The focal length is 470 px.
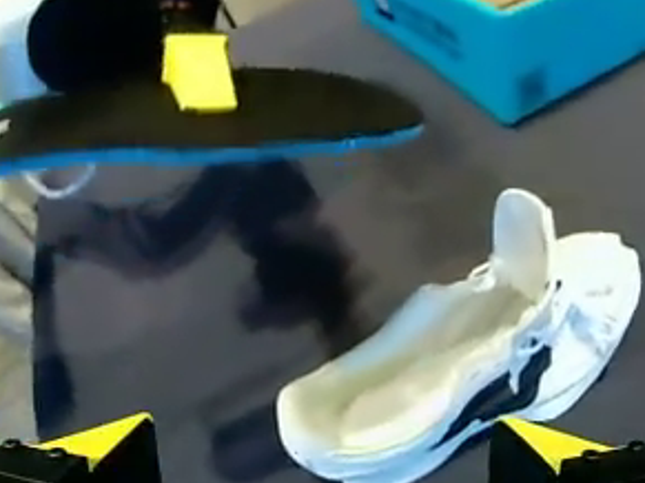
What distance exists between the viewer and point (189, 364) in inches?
16.99

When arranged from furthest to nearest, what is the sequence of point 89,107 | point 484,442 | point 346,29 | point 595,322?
1. point 346,29
2. point 484,442
3. point 595,322
4. point 89,107

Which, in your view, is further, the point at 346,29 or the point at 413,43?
the point at 346,29

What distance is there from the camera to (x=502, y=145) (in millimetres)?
466

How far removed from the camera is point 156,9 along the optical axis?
0.714 feet

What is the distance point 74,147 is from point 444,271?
33.3 centimetres

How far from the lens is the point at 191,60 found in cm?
17.6

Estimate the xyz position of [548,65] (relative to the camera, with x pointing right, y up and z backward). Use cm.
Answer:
(23.9, 18.9, -43.0)

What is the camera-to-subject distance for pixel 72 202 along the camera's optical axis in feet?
2.261

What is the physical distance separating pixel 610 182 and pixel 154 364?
494 millimetres

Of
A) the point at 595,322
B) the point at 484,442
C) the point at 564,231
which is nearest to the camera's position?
the point at 595,322

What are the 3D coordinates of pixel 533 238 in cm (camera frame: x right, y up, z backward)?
(11.2, 0.2, -23.1)

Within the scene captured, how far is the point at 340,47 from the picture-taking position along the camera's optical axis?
678mm

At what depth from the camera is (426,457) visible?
0.966ft

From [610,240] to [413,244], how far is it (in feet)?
0.595

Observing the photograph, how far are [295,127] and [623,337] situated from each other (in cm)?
31.2

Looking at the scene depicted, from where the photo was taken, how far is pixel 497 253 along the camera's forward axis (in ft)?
0.862

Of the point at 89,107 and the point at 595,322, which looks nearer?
the point at 89,107

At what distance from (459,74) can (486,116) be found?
0.203 ft

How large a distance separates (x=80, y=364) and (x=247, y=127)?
446 millimetres

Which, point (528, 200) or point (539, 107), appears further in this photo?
point (539, 107)

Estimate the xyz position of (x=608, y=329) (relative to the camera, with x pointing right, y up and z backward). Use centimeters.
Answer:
(19.3, -5.8, -26.9)

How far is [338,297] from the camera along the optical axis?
42.3 cm
